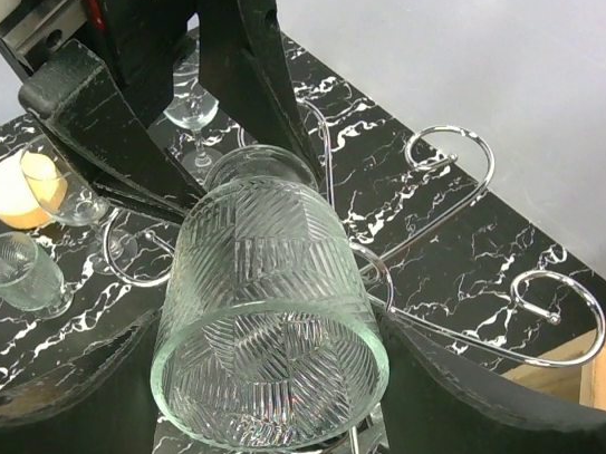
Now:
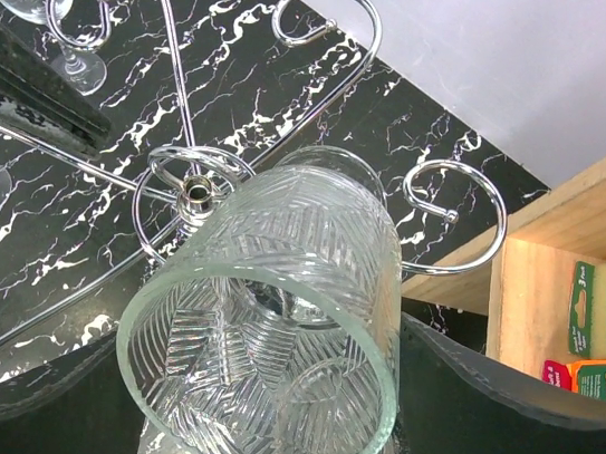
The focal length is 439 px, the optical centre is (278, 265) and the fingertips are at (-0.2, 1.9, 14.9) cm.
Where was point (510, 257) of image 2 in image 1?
[602, 366]
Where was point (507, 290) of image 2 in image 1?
[598, 398]
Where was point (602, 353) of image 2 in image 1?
out of view
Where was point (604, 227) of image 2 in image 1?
out of view
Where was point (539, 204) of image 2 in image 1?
out of view
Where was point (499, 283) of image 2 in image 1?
[590, 390]
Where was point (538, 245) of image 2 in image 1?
out of view
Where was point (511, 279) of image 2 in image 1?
[603, 388]
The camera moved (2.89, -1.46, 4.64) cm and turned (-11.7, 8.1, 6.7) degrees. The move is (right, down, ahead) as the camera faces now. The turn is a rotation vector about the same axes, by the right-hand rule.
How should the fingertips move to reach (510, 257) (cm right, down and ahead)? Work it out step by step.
Same point in image 1: (602, 366)
Lens distortion: small, but the shift is too small to rely on once the turn is undone
Depth by eye ≈ 31.5 cm
Right of the camera ≈ 16.8 cm
Down from the camera ≈ -0.6 cm
Offset = (right, down, depth) − fingertips = (16.8, -0.6, 31.5) − (-0.2, 1.9, 14.9) = (17.0, -2.5, 16.6) cm
Between the fingers? no
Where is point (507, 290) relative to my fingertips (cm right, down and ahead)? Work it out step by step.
Same point in image 1: (598, 398)
Lens distortion: small
Corrected for the turn = (598, 398) rotated by (11.7, -8.1, -6.7) degrees = (510, 268)
Parallax in y = 268 − 290 = -22 px
Pixels from centre = 268 − 265 = 3 px
Depth = (focal length × move down − pixels from centre × move ahead) / parallax = (439 × (-1.46) − 3 × 4.64) / (-22) = (-640.94 − 13.92) / (-22) = -654.86 / (-22) = 29.8 cm
Right of the camera ≈ 15.7 cm
Down from the camera ≈ 1.7 cm
Offset = (right, down, depth) − fingertips = (15.7, 1.7, 29.8) − (-0.2, 1.9, 14.9) = (15.9, -0.2, 14.9) cm
Between the fingers? no
